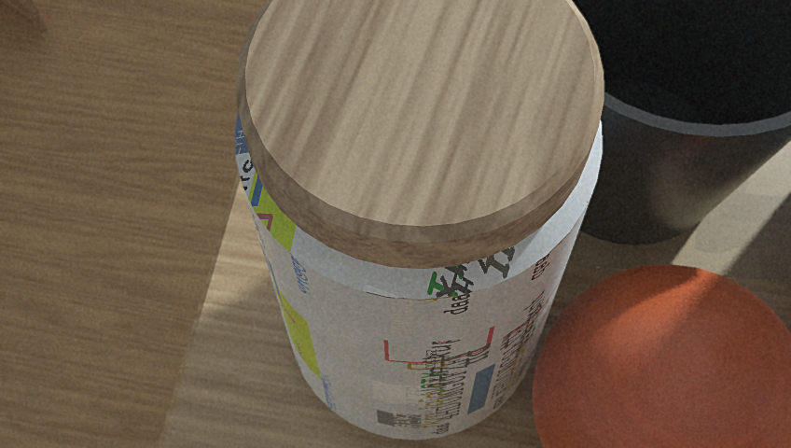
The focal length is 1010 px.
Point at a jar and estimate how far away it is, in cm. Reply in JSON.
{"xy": [417, 192], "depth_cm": 16.7}
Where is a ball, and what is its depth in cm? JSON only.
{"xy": [665, 366], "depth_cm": 22.0}
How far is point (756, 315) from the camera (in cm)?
23.1
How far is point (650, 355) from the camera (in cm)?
22.3
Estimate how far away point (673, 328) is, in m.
0.224
